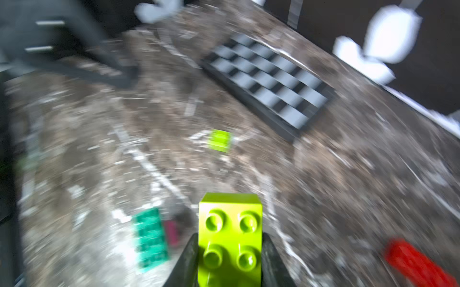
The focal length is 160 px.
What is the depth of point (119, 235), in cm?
25.3
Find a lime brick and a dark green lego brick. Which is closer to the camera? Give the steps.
Lime brick: at (230, 212), depth ≈ 7.8 cm
Dark green lego brick: at (151, 239), depth ≈ 19.5 cm
Comparison: 7.8 < 19.5
Answer: lime brick
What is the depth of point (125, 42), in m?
0.460
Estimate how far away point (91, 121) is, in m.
0.347
